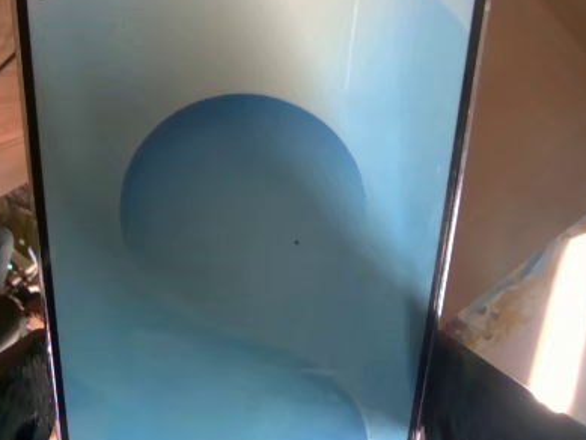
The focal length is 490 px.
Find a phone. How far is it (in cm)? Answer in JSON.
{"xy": [249, 42], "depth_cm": 7.1}
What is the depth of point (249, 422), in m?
0.090
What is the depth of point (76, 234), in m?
0.080
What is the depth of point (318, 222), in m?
0.079
